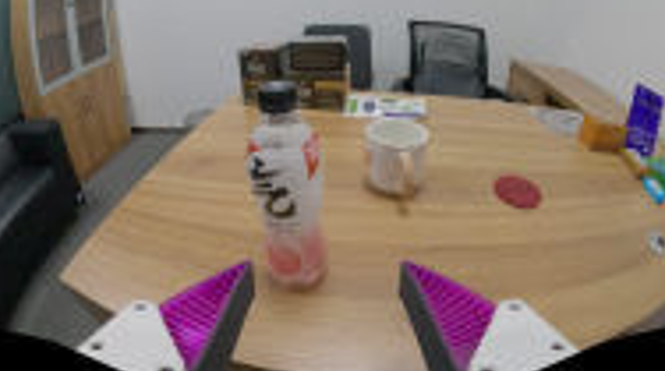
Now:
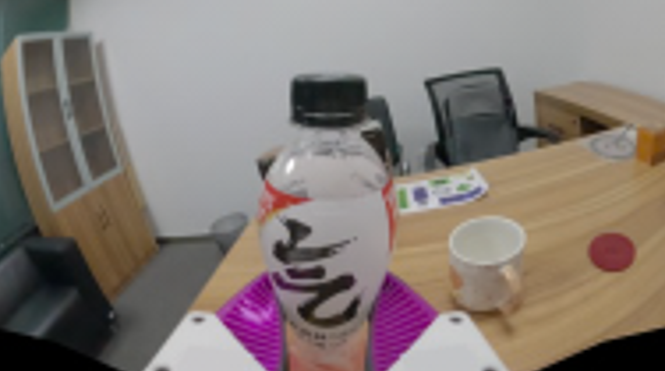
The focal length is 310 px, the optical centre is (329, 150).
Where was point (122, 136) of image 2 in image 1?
[116, 26]
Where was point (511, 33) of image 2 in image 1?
[505, 2]
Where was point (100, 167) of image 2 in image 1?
[91, 55]
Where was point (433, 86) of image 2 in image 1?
[415, 27]
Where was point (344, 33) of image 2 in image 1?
out of view
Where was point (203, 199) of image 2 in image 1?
[182, 93]
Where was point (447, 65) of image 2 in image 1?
[436, 13]
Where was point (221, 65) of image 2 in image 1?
out of view
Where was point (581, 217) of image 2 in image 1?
[500, 158]
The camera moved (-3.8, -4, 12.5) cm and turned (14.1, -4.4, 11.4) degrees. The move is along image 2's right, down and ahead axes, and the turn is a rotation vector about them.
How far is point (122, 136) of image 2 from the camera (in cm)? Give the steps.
Same point in image 1: (116, 26)
Lens distortion: too large to triangulate
Depth: about 200.0 cm
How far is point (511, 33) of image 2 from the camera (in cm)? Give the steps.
Same point in image 1: (505, 2)
Lens distortion: too large to triangulate
Depth: about 154.2 cm
